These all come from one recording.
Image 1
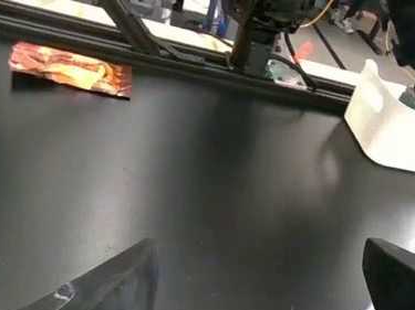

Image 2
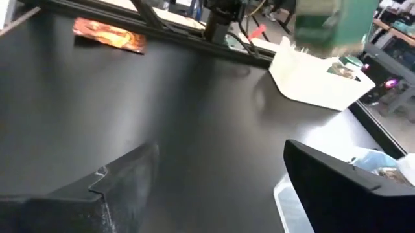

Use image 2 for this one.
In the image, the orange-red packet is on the left.
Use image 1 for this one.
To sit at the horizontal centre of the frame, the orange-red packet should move right.
